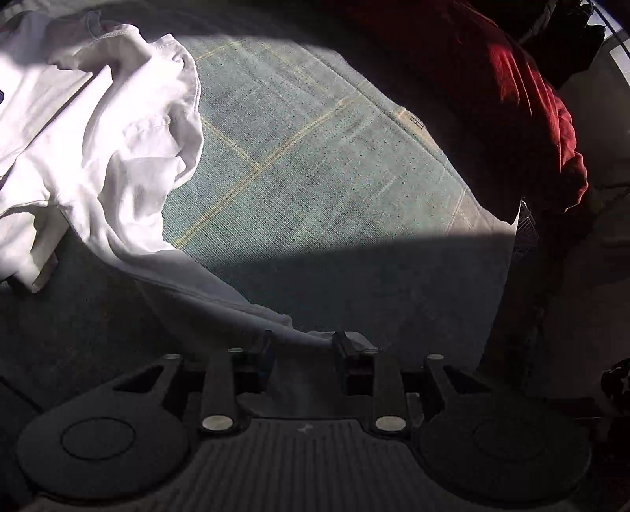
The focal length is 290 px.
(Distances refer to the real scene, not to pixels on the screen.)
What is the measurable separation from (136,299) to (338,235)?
0.596 ft

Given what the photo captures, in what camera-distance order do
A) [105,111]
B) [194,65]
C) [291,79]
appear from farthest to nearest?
1. [291,79]
2. [194,65]
3. [105,111]

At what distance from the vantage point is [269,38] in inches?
11.78

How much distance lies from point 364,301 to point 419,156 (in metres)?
0.207

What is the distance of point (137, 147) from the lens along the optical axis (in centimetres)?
21.1

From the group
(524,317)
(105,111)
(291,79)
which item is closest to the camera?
(105,111)

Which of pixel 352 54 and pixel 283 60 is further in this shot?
pixel 352 54

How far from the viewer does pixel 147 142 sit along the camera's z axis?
21.9 cm

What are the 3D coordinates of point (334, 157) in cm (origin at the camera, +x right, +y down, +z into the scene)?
(3.0, -11.5, 28.4)

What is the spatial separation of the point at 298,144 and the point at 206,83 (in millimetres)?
125

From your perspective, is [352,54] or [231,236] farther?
[352,54]

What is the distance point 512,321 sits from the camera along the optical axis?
1063 millimetres

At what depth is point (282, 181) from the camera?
0.853ft

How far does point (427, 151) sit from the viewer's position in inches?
13.31

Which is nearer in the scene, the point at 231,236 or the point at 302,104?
the point at 231,236

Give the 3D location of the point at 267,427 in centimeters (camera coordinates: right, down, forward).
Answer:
(-0.8, 3.4, 5.6)

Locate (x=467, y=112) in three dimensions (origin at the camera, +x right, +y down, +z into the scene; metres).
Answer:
(0.262, -0.255, 0.369)

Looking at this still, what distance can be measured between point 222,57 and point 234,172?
0.168 m

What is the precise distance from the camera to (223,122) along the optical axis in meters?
0.253

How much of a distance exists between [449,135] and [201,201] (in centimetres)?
36.4

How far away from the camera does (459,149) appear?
1.210 feet

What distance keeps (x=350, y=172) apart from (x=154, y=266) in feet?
0.694

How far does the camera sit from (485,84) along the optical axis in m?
0.317
